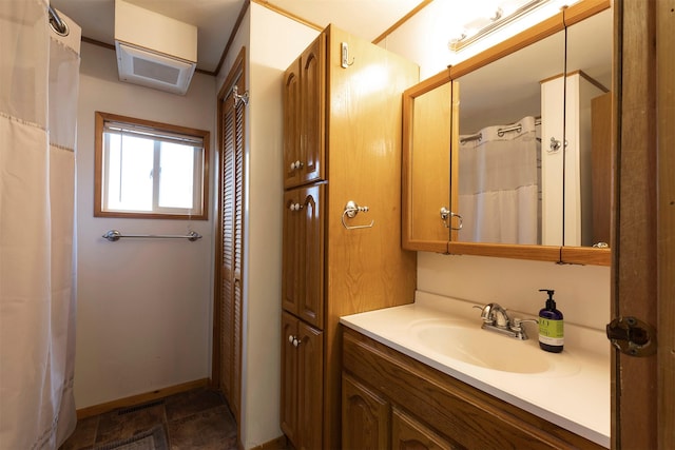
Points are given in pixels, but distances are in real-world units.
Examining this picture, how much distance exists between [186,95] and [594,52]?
2.32 m

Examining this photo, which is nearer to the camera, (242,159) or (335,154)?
(335,154)

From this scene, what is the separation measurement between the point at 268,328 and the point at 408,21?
5.88ft

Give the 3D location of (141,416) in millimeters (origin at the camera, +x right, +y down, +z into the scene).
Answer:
(-1243, 1220, 1887)

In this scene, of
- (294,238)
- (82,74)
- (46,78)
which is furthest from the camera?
(82,74)

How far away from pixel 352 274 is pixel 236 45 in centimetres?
151

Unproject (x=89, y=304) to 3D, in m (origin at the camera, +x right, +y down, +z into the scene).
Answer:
(-1.56, 0.50, 1.87)

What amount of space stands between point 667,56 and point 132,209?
2.48 m

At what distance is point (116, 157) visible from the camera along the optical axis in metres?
2.01

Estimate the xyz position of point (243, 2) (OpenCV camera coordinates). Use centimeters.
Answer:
(-49, -116, 155)

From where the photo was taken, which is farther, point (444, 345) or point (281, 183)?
point (281, 183)

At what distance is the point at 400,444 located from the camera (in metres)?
0.95

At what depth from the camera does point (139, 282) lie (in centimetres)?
202

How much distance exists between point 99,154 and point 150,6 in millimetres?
941

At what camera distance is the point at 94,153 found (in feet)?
6.21

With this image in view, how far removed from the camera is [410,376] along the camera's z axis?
3.03 ft

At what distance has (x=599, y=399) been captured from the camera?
66 centimetres

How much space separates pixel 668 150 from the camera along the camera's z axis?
0.30 metres

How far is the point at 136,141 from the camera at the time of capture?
2066mm

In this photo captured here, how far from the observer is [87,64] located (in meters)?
1.87

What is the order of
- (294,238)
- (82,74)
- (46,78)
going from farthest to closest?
(82,74), (294,238), (46,78)

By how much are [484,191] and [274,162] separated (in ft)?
3.36

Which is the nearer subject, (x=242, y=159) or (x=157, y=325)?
(x=242, y=159)
